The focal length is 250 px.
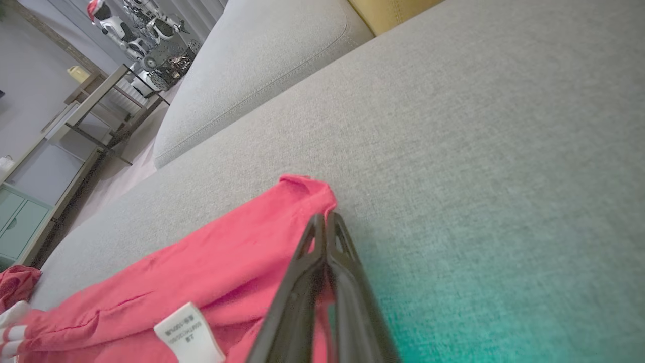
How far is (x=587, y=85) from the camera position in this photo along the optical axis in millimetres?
119

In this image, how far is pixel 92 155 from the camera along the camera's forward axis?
2.168m

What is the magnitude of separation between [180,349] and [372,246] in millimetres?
107

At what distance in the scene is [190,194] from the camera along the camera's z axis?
0.251 metres

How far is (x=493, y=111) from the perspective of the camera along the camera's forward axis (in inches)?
5.38

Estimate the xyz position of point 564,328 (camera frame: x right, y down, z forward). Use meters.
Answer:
(0.083, 0.043, 0.081)

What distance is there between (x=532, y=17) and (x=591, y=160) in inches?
5.20

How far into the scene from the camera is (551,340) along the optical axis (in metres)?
0.081

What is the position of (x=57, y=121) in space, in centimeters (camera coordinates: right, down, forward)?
(-231.0, -70.0, 204.7)

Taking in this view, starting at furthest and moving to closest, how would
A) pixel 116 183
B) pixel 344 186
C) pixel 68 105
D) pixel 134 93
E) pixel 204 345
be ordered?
1. pixel 134 93
2. pixel 68 105
3. pixel 116 183
4. pixel 344 186
5. pixel 204 345

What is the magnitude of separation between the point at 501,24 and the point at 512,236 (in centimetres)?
17.2

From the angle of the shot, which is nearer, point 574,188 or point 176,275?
point 574,188

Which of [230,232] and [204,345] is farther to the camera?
[230,232]

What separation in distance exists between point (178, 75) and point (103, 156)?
117.5cm

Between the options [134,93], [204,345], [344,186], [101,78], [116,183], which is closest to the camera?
[204,345]

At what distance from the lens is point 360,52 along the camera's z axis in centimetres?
26.8

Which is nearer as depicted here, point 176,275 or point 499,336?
point 499,336

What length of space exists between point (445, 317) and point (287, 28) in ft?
1.879

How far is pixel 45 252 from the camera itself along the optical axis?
1.780 m

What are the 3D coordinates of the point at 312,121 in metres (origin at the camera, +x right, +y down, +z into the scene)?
(-0.009, -0.071, 0.217)

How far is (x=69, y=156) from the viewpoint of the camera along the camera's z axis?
1989 millimetres

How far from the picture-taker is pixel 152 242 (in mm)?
237

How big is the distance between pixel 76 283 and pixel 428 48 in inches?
17.84
